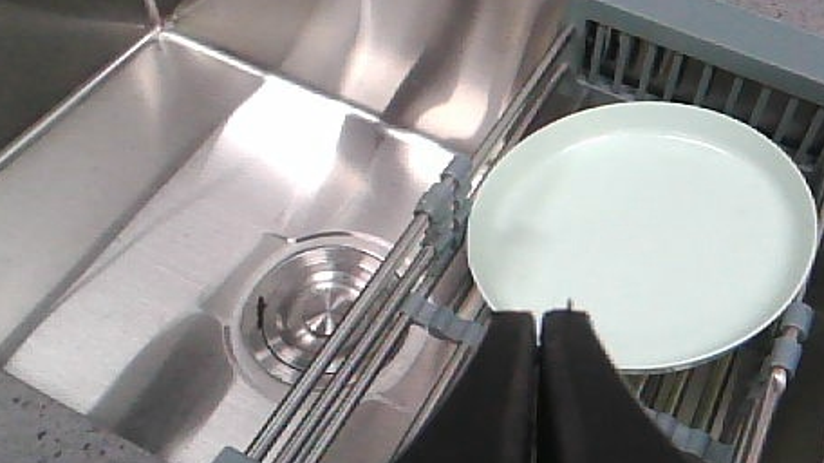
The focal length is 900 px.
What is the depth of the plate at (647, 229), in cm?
48.5
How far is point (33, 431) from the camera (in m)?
0.34
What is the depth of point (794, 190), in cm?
47.3
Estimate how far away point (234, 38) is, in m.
0.72
